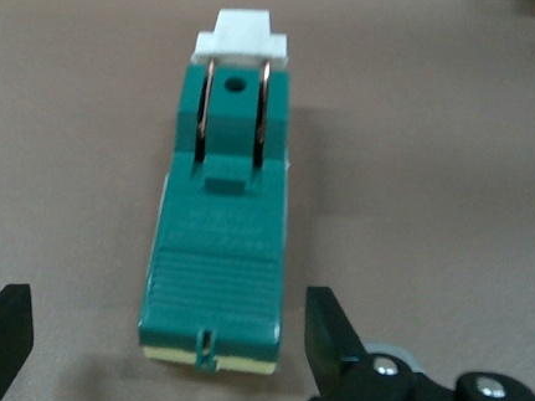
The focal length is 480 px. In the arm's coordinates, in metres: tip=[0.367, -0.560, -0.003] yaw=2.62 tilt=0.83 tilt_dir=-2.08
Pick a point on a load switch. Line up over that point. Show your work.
Load switch: at (226, 227)
Where the gripper would land: (168, 315)
Offset right in the image: about 0.021 m
Offset up in the image: about 0.020 m
Image right, in the arm's axes = (cos(yaw), sin(yaw)) = (cos(2.62), sin(2.62)) = (-0.867, 0.498)
Image up, in the arm's axes = (-sin(yaw), cos(yaw)) = (-0.498, -0.867)
Move = offset right * image right + offset up * image up = 0.021 * (-0.867, 0.498) + 0.020 * (-0.498, -0.867) = (-0.028, -0.007) m
Goal = tip + move = (0.367, -0.560) + (-0.028, -0.007) = (0.339, -0.567) m
Distance to move = sqrt((-0.028)^2 + (-0.007)^2) = 0.029 m
Lined up to begin with (within 0.02 m)? 0.029 >= 0.02, so no
